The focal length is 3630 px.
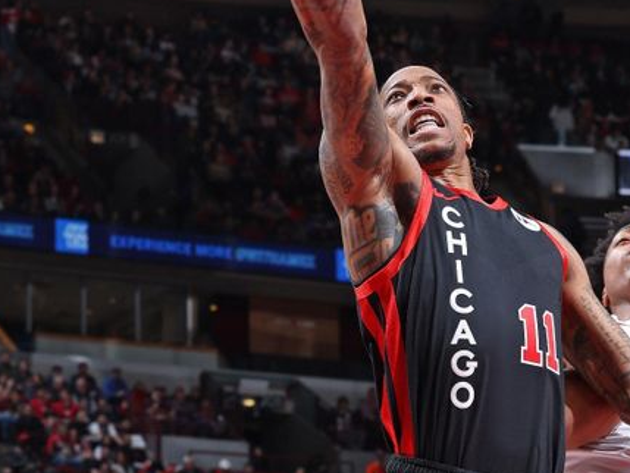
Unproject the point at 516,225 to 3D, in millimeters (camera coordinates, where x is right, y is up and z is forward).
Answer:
(495, 27, 8930)

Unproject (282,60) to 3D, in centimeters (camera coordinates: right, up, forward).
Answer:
(-63, 341, 7073)

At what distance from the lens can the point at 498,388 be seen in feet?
26.8

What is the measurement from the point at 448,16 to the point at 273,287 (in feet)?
33.8

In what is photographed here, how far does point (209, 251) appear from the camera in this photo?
63.0m

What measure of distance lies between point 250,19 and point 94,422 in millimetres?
20163

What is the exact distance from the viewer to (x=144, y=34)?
69935mm

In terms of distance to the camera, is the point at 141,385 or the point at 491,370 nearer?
the point at 491,370

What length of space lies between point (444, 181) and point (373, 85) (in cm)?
97

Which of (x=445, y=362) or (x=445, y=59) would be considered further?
(x=445, y=59)

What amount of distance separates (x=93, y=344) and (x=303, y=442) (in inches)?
168

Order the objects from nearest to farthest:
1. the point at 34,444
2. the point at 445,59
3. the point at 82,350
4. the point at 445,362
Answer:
the point at 445,362, the point at 34,444, the point at 82,350, the point at 445,59

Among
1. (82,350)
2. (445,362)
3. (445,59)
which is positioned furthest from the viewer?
(445,59)

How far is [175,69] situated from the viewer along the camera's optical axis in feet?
226

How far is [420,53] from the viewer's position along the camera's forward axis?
71794 millimetres

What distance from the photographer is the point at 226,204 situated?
65.3m

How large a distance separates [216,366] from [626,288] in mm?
51714

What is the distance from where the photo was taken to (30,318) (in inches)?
2527

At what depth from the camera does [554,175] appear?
69936 millimetres

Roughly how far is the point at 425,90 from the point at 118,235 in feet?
171

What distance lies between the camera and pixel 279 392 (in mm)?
61811

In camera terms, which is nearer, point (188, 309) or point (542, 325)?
point (542, 325)

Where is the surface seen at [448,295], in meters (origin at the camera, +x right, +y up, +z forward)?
(0.31, -0.14, 8.29)
